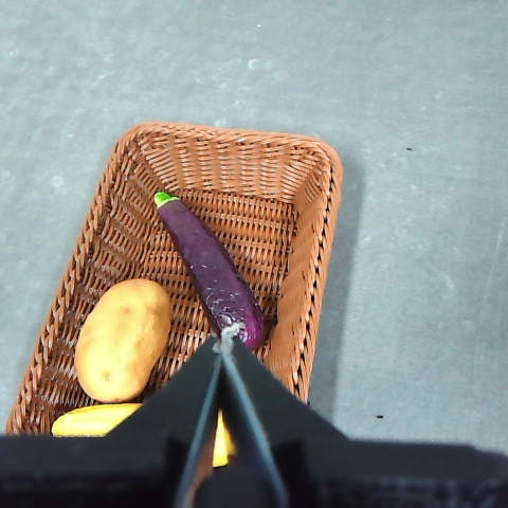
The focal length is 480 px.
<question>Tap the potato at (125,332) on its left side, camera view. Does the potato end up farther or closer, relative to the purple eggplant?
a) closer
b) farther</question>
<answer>a</answer>
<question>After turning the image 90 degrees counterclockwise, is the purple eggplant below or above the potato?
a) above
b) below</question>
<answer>a</answer>
